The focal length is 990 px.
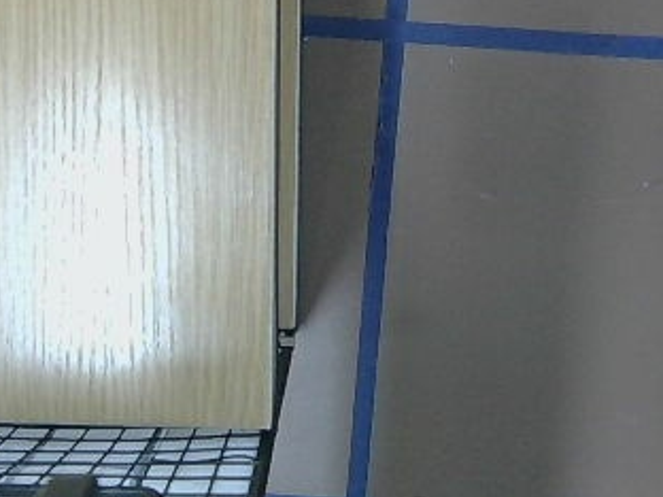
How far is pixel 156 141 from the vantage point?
0.41 meters

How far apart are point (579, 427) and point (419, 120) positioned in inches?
6.65

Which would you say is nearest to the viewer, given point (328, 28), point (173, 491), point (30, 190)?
point (173, 491)

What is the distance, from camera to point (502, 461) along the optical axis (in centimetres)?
48.4

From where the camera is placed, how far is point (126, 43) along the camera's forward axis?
404 millimetres

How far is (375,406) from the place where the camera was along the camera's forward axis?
1.574ft

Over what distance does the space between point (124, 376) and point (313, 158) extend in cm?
13.3

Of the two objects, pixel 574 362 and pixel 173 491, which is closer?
pixel 173 491

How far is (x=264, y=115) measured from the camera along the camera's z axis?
1.366ft

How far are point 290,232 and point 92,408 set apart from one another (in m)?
0.12

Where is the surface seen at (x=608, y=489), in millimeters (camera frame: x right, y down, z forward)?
(136, 119, 485)

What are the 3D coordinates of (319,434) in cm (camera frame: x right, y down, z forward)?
(-0.6, 9.1, 48.0)

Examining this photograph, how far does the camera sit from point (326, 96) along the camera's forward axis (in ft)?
1.52

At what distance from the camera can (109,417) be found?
43.5cm

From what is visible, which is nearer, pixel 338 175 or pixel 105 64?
pixel 105 64

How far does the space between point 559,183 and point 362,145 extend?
0.314ft

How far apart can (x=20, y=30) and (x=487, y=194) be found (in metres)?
0.22

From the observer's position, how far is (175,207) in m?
0.42

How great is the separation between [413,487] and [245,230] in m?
0.16

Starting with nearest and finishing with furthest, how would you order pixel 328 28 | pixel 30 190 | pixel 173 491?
pixel 173 491 → pixel 30 190 → pixel 328 28

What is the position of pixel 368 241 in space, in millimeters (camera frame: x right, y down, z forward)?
(18, -4, 471)

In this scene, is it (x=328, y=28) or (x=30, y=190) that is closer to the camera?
(x=30, y=190)

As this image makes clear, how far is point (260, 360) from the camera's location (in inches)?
17.22
